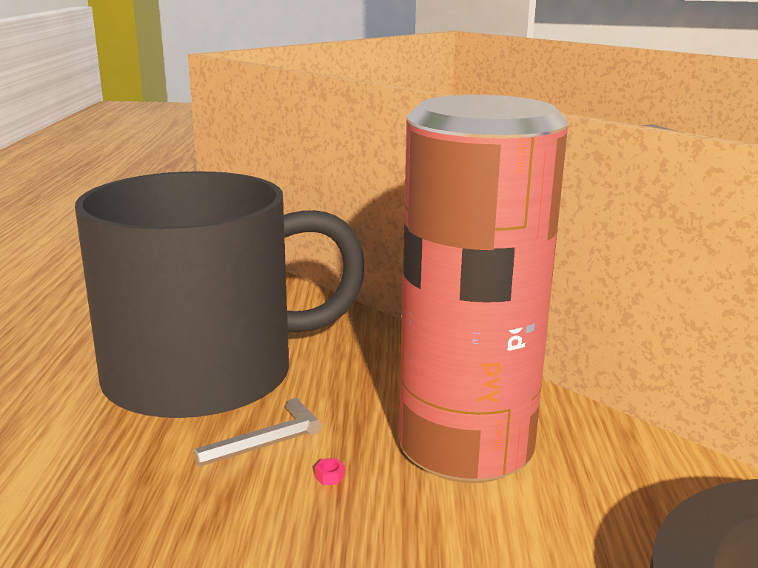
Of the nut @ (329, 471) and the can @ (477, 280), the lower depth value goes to the can.
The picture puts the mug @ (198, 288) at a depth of 31 cm.
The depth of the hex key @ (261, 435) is 31 cm.
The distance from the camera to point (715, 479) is 30 cm.
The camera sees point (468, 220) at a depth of 25 cm.
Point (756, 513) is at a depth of 24 cm.
